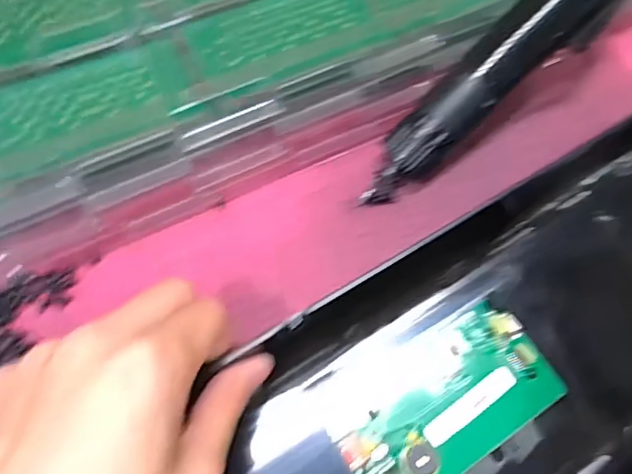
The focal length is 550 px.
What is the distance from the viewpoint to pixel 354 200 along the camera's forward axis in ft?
1.048

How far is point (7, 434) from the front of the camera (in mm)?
190

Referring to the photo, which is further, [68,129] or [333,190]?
[333,190]

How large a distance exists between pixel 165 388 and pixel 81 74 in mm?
193

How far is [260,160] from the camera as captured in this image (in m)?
0.313

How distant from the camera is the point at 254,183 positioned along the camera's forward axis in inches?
12.47

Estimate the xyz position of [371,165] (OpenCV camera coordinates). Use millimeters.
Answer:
(33, -43, 322)

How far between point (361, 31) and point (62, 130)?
0.167m

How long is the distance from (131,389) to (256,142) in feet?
0.536

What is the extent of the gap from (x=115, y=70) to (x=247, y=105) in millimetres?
79

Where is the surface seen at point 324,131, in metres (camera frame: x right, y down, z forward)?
(0.006, -0.062, 0.319)

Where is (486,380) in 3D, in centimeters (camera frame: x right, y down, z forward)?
(8.4, 7.0, 26.0)

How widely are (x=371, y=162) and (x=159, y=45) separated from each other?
13.3cm

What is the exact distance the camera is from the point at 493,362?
26.3 cm

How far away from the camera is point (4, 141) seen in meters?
0.287

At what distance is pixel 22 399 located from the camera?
0.198m

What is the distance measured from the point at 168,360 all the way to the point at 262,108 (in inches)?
5.61

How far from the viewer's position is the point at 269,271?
30.2 cm

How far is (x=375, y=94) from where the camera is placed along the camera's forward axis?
31.5cm

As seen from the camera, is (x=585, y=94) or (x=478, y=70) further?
(x=585, y=94)
